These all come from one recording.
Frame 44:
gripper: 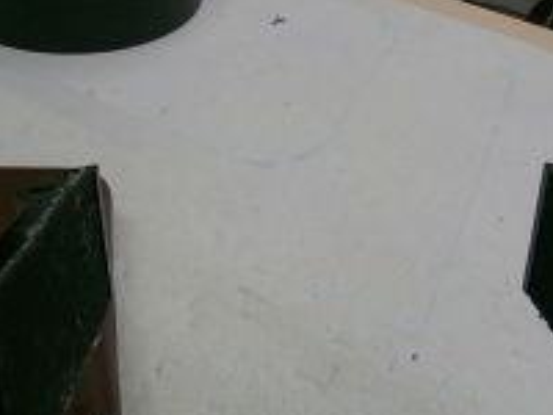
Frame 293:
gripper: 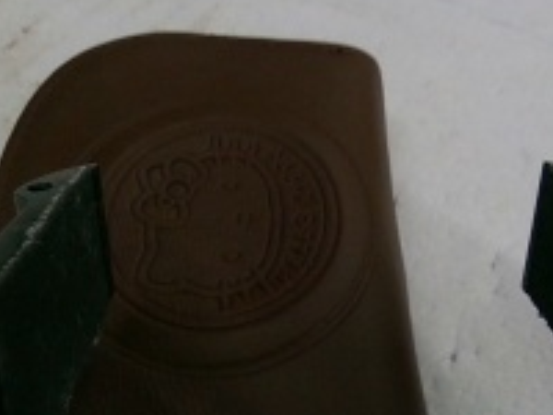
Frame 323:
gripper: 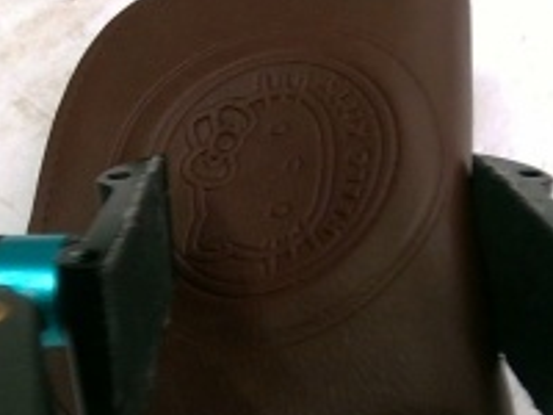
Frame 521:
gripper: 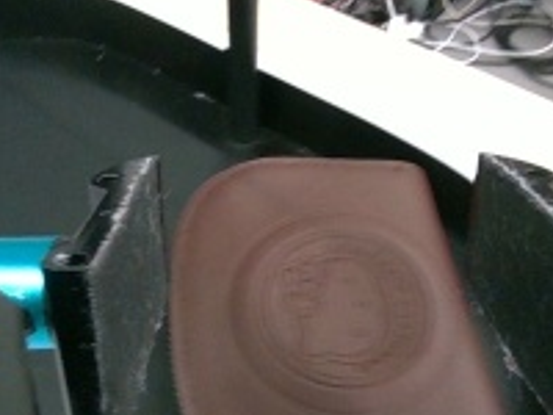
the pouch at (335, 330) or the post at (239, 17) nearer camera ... the pouch
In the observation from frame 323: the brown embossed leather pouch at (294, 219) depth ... 10 cm
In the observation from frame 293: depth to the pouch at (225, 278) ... 11 cm
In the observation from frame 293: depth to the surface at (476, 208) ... 15 cm
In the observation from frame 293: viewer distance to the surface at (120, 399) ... 10 cm
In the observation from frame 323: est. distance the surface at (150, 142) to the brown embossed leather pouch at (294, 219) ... 3 cm
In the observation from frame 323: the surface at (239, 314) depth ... 9 cm
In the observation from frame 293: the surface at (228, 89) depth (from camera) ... 14 cm
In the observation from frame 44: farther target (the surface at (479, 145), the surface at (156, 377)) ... the surface at (479, 145)
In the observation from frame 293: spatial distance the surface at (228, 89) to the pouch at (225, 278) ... 5 cm
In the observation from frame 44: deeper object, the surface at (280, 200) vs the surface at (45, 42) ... the surface at (45, 42)
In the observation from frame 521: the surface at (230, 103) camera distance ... 23 cm
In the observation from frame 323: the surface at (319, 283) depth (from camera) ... 9 cm
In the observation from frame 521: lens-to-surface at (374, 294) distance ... 17 cm
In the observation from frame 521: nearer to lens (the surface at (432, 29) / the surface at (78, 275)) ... the surface at (78, 275)
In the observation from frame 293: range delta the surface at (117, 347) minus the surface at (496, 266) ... -4 cm
